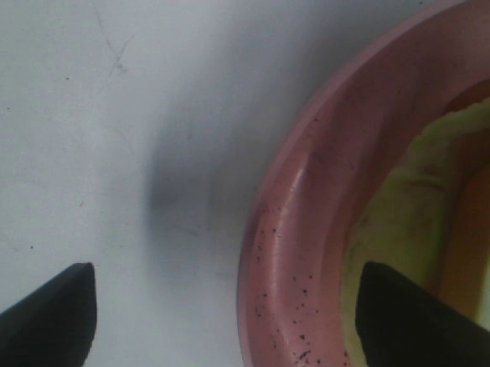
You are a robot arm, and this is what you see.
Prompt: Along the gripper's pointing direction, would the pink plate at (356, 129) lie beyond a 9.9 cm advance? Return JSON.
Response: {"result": false}

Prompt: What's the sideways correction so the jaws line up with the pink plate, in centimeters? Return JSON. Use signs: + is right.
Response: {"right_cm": 4.6}

